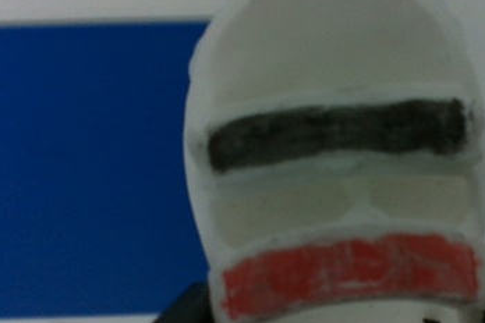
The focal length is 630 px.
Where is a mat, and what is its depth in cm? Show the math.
Position in the image: (34, 167)
Edge pixels: (41, 26), (50, 316)
Apparent size = sqrt((50 - 41)^2 + (316 - 26)^2) = 290 px
Actual size ≈ 9.1 cm
Distance from the camera = focal length * actual size / apparent size = 630 * 9.1 / 290 = 19.8 cm
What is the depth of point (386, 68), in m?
0.10
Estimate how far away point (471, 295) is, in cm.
15.1
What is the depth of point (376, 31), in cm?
10.2
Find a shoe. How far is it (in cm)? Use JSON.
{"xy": [340, 194], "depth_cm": 9.7}
